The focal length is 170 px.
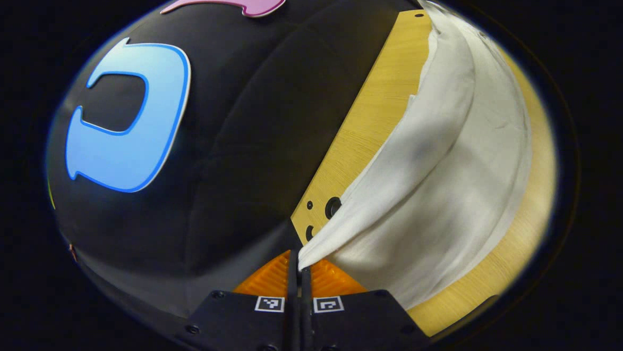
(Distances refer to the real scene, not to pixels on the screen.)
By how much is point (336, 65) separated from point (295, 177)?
0.33 metres

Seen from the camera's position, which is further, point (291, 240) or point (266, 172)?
point (291, 240)

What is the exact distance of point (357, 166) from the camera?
34.9 cm

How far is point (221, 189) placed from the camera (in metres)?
0.31

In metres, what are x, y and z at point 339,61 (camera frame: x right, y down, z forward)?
(0.069, -0.298, 0.309)

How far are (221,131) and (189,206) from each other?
0.604 feet

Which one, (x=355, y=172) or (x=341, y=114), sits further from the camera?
(x=341, y=114)

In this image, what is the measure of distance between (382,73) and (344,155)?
0.930 feet

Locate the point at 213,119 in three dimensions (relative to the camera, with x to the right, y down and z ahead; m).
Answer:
(-0.160, -0.105, 0.234)

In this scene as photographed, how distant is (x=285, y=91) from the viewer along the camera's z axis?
0.28 m

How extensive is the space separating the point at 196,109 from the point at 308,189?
1.189 ft

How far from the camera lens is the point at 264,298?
61mm

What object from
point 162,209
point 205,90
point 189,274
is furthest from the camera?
point 189,274

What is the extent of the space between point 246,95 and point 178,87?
12.3cm

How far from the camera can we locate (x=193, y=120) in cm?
21.2

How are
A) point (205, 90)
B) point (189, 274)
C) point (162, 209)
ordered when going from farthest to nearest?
point (189, 274)
point (162, 209)
point (205, 90)

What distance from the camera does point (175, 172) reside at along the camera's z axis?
229 millimetres

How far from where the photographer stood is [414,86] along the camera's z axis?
0.26 m

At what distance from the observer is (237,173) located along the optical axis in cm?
31.4

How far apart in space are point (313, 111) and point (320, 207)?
0.25 meters

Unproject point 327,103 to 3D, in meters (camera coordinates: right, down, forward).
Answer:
(0.039, -0.189, 0.360)

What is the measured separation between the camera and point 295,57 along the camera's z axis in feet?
0.82

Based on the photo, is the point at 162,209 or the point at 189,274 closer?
the point at 162,209
